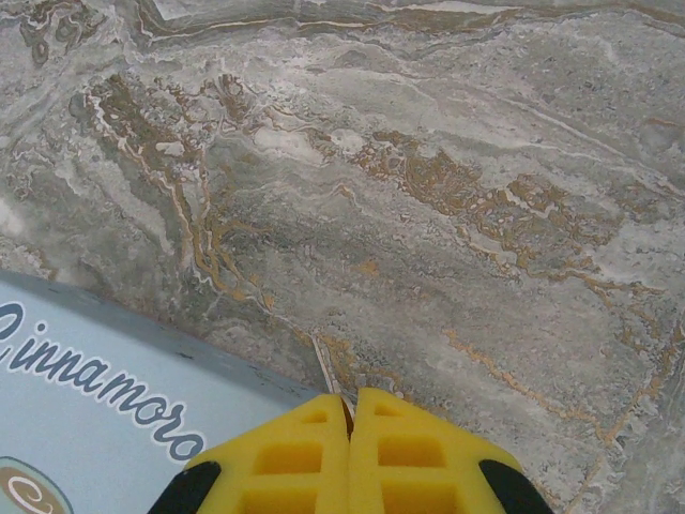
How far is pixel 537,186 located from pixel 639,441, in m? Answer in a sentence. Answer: Going straight from pixel 537,186 to pixel 639,441 covers 0.112 m.
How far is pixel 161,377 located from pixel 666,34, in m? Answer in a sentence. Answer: Going straight from pixel 161,377 to pixel 666,34 covers 0.267 m.
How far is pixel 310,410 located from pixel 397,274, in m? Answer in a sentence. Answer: Going straight from pixel 310,410 to pixel 397,274 covers 0.113 m.
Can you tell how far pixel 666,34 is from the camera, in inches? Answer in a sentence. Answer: Along the camera's viewing axis, pixel 666,34 is 7.9 in out.
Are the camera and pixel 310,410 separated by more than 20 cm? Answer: no
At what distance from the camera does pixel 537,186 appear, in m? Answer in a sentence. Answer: From the viewpoint of this photo, pixel 537,186 is 0.191 m away.
